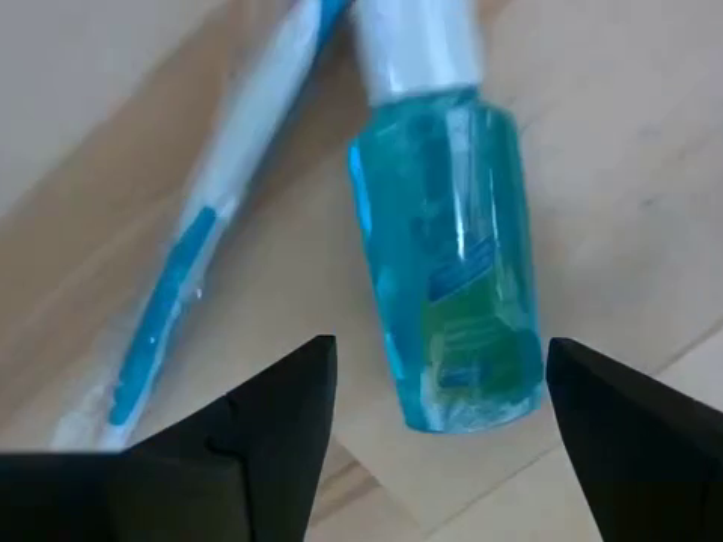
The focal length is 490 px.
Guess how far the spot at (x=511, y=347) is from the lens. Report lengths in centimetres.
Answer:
about 9.8 centimetres
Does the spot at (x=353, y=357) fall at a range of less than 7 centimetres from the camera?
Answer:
no
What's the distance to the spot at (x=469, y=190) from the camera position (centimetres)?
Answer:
about 9.2 centimetres
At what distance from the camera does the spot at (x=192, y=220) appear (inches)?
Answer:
about 4.3 inches
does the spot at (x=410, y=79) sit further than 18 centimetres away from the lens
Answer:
no
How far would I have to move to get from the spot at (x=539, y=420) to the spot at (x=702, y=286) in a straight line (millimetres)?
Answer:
about 53 millimetres
